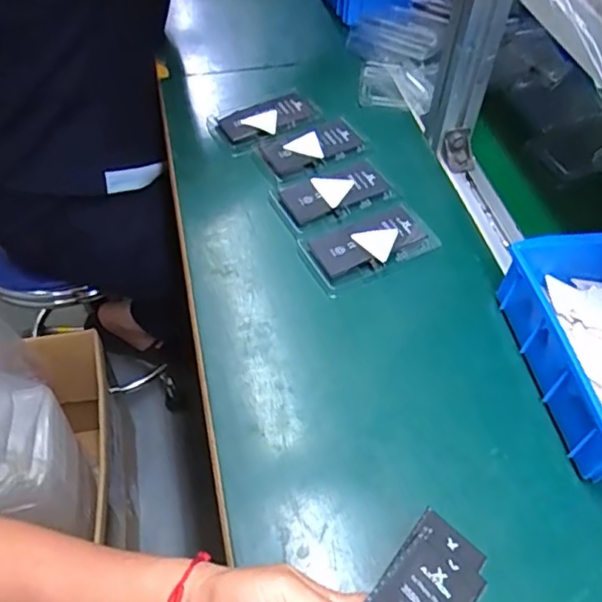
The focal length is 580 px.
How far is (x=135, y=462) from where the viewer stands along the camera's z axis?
1.21 meters

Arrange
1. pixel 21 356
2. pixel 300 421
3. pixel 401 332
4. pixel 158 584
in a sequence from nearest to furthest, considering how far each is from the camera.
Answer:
1. pixel 158 584
2. pixel 300 421
3. pixel 401 332
4. pixel 21 356

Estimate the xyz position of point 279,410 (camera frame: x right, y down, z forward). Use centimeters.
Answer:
(-1.7, 8.9, 47.2)

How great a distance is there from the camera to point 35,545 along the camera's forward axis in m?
0.38

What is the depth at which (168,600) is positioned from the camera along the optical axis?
0.35 m

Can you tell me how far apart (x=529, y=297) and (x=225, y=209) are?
1.019ft

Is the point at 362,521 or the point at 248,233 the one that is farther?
the point at 248,233

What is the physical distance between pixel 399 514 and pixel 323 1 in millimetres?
715

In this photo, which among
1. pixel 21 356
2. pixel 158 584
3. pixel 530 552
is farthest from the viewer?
pixel 21 356

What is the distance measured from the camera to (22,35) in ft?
2.15

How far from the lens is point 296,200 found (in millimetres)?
607

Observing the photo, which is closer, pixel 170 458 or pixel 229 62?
pixel 229 62

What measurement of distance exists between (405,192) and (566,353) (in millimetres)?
246

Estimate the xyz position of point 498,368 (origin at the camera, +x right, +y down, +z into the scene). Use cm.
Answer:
(16.8, 5.8, 49.7)

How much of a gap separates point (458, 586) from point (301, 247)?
32.6cm

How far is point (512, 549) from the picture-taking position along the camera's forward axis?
0.41 metres

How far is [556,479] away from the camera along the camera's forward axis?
0.44 m

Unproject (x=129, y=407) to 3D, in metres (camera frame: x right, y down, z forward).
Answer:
(-0.367, 0.229, 1.251)

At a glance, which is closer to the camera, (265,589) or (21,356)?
(265,589)

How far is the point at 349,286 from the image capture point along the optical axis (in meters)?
0.55

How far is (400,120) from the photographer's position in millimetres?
703

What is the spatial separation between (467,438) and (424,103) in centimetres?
42.7

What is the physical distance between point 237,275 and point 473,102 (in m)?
0.31
